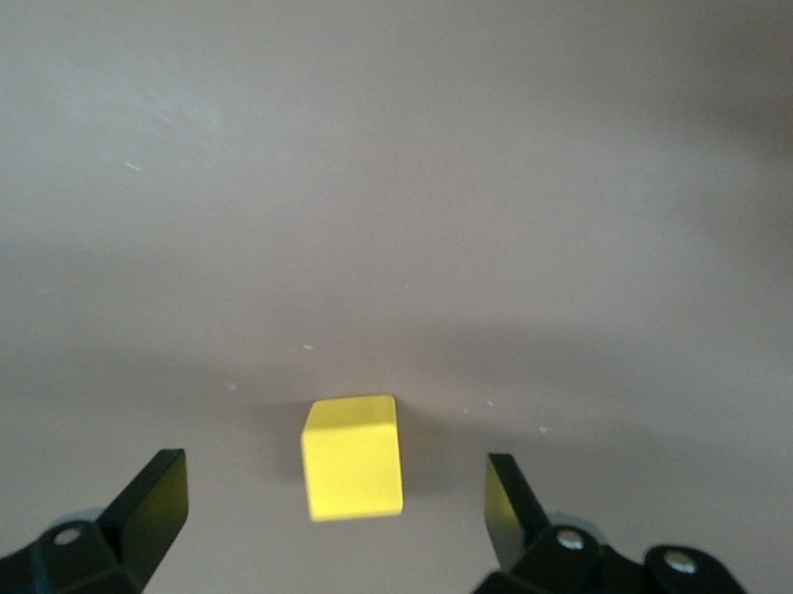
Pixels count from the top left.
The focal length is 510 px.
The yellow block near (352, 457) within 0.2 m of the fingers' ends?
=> yes
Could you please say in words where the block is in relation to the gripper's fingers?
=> The block is between the gripper's two fingers.
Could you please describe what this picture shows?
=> A yellow block sits on a plain grey surface between the two black fingers of a gripper.
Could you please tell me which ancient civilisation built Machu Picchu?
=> The Inca
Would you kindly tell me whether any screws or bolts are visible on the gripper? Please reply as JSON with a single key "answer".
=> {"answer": "yes"}
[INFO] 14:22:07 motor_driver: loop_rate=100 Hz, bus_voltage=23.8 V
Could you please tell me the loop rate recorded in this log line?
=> The loop rate recorded is 100 Hz.
